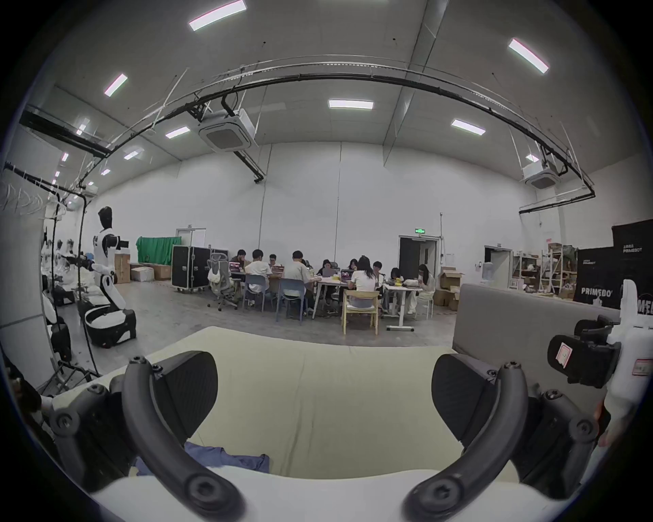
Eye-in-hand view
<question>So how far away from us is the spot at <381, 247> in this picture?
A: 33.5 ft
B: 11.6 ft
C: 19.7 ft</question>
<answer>C: 19.7 ft</answer>
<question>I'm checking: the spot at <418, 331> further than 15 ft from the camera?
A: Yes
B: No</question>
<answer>B: No</answer>
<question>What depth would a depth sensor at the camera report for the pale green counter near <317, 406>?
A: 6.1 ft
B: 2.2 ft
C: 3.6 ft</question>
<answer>B: 2.2 ft</answer>
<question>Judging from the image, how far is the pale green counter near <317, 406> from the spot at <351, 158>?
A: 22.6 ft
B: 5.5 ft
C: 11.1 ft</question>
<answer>A: 22.6 ft</answer>
